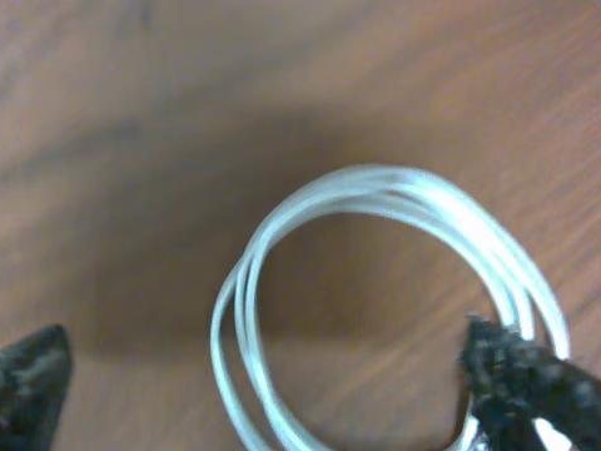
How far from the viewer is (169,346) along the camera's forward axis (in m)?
0.15

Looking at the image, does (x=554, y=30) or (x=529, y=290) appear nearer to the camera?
(x=529, y=290)

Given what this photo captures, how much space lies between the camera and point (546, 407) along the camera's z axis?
0.248ft

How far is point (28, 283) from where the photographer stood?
0.15 meters

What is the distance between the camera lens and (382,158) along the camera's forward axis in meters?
0.18

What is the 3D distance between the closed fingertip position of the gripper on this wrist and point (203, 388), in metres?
0.06

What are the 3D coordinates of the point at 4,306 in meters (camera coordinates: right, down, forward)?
(-0.115, 0.031, 0.145)

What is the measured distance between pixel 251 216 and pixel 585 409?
0.12m

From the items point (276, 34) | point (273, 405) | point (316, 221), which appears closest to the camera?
point (273, 405)

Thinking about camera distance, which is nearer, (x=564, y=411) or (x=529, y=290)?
(x=564, y=411)

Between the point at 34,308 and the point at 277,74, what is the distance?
0.460 feet

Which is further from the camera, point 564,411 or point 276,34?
point 276,34

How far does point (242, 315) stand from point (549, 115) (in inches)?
6.24

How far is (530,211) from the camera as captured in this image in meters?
0.18

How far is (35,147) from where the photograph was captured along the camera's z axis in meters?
0.16

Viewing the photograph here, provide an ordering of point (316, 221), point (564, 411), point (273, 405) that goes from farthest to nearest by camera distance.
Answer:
point (316, 221) > point (273, 405) > point (564, 411)

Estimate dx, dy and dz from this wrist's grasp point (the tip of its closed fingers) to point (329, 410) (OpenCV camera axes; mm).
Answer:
(20, 33, 54)

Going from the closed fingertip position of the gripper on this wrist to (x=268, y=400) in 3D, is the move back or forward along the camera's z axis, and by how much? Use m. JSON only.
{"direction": "forward", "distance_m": 0.052}

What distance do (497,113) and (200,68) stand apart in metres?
0.13

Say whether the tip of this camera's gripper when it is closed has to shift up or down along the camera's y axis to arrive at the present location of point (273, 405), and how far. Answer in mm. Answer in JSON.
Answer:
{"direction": "down", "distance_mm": 30}

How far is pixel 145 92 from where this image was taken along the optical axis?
0.17 m

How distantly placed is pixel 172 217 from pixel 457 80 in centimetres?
14.0

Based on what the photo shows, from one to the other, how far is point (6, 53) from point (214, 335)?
0.525 feet

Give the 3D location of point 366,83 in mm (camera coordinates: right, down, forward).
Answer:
(29, -64, 185)

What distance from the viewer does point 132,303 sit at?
151 millimetres

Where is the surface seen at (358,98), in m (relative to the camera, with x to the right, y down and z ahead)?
(0.025, -0.056, 0.183)

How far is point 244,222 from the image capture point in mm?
163
